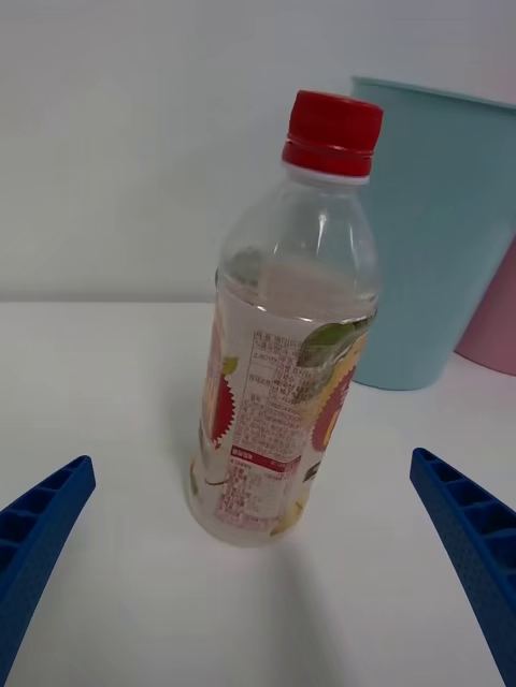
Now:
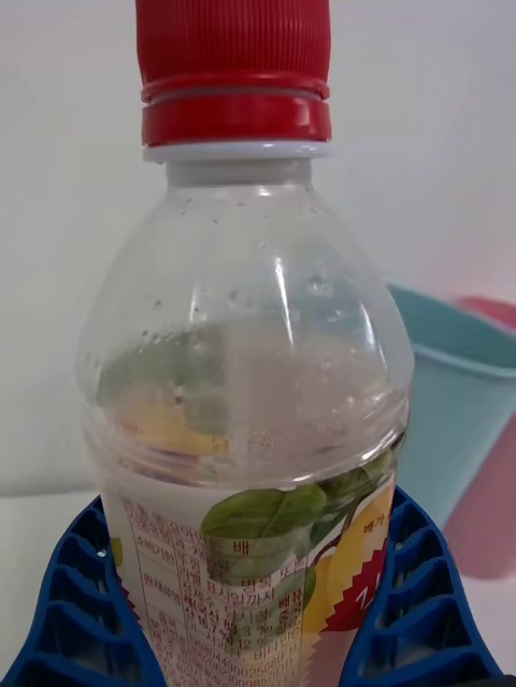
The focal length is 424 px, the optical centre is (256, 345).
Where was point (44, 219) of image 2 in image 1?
[133, 31]
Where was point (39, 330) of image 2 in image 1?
[133, 141]
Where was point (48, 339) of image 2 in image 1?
[141, 151]
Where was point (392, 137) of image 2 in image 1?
out of view
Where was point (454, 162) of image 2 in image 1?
out of view
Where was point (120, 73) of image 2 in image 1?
out of view
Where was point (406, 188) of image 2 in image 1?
out of view
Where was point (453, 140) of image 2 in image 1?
out of view
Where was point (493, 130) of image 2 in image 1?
out of view
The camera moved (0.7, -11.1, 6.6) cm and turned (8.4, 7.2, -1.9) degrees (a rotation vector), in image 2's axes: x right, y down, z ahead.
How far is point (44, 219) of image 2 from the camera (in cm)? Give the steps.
Match in image 1: (133, 31)
Lens distortion: too large to triangulate
Estimated depth ≈ 25.7 cm
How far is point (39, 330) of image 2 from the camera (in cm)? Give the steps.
Match in image 1: (133, 141)
Lens distortion: small
Without the rotation = (133, 141) rotated by (-8.4, -7.2, 1.9) degrees = (88, 201)
Shift in y = 201 − 330 = -129 px
Pixels from centre = 201 − 345 = -144 px
Depth = (focal length × move down − pixels from centre × move ahead) / shift = (424 × (-11.1) − (-144) × 6.6) / (-129) = (-4706.4 − (-950.4)) / (-129) = -3756 / (-129) = 29.1 cm
